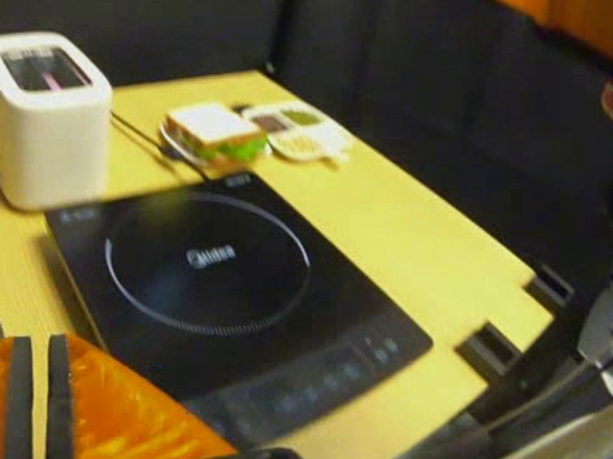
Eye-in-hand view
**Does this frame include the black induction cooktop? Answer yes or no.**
yes

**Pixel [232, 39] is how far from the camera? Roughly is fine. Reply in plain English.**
Pixel [232, 39] has a depth from the camera of 107 centimeters.

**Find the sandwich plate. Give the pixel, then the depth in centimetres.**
[218, 135], 66 centimeters

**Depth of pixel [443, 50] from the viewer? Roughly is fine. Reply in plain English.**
Pixel [443, 50] sits 113 centimeters from the camera.

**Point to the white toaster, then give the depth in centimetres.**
[44, 115], 43 centimeters

